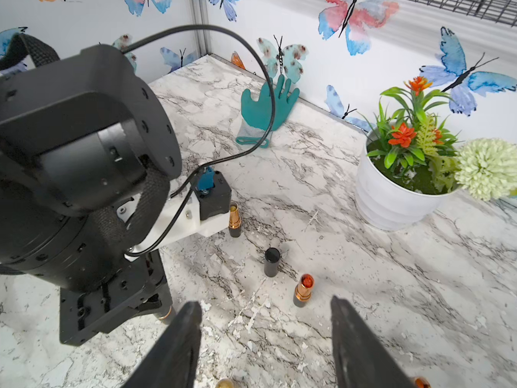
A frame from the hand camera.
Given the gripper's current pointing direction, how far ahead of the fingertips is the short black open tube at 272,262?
0.178 m.
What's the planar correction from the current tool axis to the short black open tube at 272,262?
Right by 0.014 m and down by 0.152 m.
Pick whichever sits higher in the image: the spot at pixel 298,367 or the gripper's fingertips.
The gripper's fingertips.
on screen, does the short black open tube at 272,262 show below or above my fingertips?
Above.
